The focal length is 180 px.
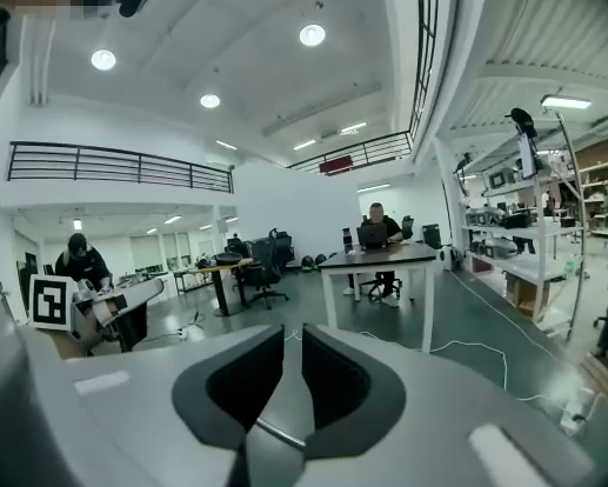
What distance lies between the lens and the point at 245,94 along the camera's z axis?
4018 millimetres

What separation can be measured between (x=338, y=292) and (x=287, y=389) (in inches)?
67.13

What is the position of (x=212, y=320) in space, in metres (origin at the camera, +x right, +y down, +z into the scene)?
(-1.192, 1.019, 2.054)

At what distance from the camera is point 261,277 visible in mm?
2385

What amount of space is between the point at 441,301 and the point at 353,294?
108.2 centimetres

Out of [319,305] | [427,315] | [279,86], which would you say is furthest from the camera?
[279,86]

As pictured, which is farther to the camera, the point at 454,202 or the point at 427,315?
the point at 454,202

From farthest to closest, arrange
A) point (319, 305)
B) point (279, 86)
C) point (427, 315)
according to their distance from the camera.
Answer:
point (279, 86) → point (319, 305) → point (427, 315)

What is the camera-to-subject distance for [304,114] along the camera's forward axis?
525.4 cm

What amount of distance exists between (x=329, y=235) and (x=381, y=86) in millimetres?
4884

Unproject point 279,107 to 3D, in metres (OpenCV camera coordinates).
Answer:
(-0.751, -4.397, 4.863)

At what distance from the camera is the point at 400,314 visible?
155.5 centimetres

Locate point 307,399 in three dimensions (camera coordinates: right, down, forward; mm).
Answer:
(32, 909, 844)

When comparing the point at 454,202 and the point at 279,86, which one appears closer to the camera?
the point at 454,202

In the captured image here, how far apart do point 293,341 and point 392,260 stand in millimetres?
1085

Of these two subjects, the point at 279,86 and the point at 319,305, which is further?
the point at 279,86

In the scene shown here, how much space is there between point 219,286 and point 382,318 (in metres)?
2.093

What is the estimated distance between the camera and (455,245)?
7.552 feet

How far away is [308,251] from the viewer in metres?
4.245

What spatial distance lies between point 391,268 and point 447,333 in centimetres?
79.8

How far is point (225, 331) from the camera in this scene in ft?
5.755

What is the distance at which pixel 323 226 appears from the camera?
4.067 meters

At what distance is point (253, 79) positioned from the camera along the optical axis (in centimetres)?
354.7
